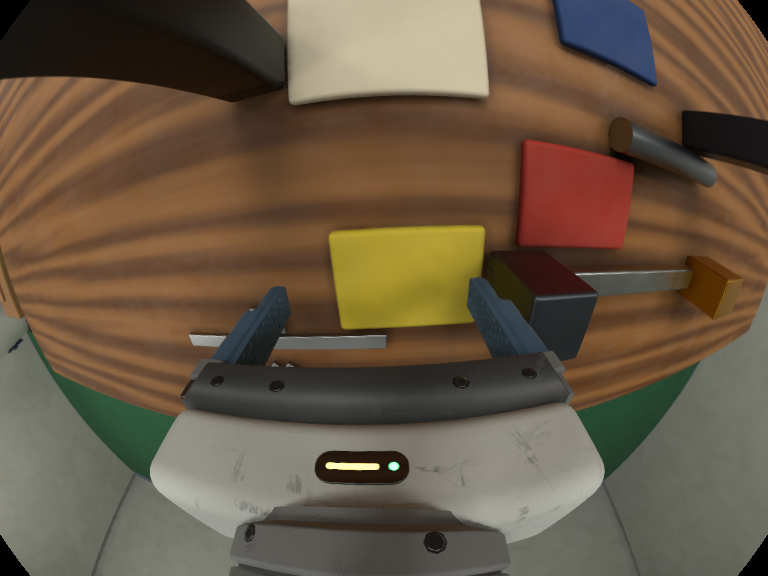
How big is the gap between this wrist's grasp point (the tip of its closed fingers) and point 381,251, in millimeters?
37

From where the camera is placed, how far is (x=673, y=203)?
0.543 feet

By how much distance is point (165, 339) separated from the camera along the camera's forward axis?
23.8cm

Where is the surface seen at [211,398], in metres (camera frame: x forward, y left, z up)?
(0.063, 0.049, -0.031)

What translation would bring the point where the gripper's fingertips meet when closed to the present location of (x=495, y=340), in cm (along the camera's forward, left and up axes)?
(-4.5, -5.6, -1.9)

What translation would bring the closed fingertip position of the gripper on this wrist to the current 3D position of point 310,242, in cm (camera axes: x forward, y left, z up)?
(2.9, 4.9, 3.8)

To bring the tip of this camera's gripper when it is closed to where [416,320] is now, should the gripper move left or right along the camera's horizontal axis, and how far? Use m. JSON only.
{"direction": "right", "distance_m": 0.029}

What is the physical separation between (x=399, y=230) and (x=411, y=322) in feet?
0.240

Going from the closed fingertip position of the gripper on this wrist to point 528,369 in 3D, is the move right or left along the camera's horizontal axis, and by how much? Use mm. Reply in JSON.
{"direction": "right", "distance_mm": 46}

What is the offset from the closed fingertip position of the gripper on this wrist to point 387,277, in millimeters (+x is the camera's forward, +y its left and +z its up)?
(31, -7, 12)

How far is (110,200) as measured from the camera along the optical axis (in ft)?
0.541

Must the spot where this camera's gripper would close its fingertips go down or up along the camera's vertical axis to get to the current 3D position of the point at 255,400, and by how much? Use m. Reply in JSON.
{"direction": "down", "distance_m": 0.025}

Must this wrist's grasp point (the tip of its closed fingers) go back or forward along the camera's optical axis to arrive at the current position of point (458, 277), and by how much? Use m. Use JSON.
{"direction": "forward", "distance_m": 0.031}

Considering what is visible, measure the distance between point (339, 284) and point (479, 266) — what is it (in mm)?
103

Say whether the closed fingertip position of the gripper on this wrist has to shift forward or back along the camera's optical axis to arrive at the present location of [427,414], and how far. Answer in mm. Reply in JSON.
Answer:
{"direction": "back", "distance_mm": 104}

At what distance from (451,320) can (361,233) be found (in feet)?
0.319

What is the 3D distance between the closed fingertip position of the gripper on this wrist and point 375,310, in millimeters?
45

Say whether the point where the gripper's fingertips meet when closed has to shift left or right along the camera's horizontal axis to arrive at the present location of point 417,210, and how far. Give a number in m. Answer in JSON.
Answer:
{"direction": "right", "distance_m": 0.027}

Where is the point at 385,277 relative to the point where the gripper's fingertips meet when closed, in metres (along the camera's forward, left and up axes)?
(0.031, -0.005, 0.012)

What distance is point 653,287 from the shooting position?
7.50 inches
